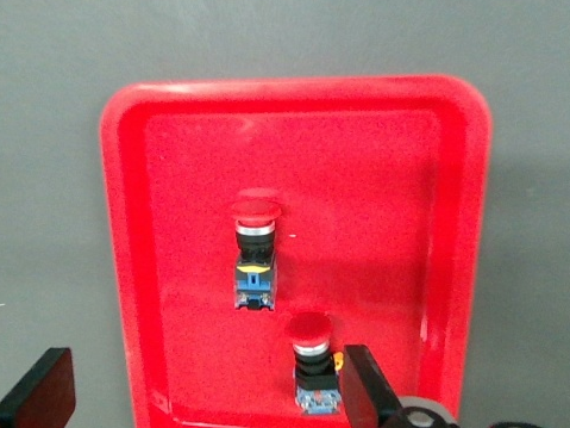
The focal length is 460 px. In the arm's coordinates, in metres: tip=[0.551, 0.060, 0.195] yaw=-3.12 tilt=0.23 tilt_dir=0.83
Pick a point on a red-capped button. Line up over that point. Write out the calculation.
Red-capped button: at (308, 330)
Going straight down, the gripper lands at: (263, 227)
Offset right in the image ≈ 0.033 m
Offset up in the image ≈ -0.089 m
Image right, in the arm's axes = (cos(yaw), sin(yaw)) = (cos(-3.12), sin(-3.12)) = (-1.000, -0.022)
Image up, in the arm's axes = (-sin(yaw), cos(yaw)) = (0.022, -1.000)
Move = offset right × image right + offset up × image up = 0.033 × (-1.000, -0.022) + (-0.089) × (0.022, -1.000) = (-0.035, 0.088) m
Goal = tip + move = (0.551, 0.060) + (-0.035, 0.088) = (0.516, 0.148) m
Length of the move = √((-0.035)² + 0.088²) = 0.095 m
Lined up before moving (within 0.02 m)? 0.095 ≥ 0.02, so no
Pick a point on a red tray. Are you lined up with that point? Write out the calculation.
Red tray: at (371, 163)
Going straight down, the gripper lands at: (263, 227)
Offset right in the image ≈ 0.077 m
Offset up in the image ≈ 0.041 m
Image right, in the arm's axes = (cos(yaw), sin(yaw)) = (cos(-3.12), sin(-3.12)) = (-1.000, -0.022)
Image up, in the arm's axes = (-sin(yaw), cos(yaw)) = (0.022, -1.000)
Move = offset right × image right + offset up × image up = 0.077 × (-1.000, -0.022) + 0.041 × (0.022, -1.000) = (-0.076, -0.043) m
Goal = tip + move = (0.551, 0.060) + (-0.076, -0.043) = (0.475, 0.017) m
Length of the move = √((-0.076)² + (-0.043)²) = 0.087 m
Lined up (within 0.02 m)? 0.087 ≥ 0.02, so no
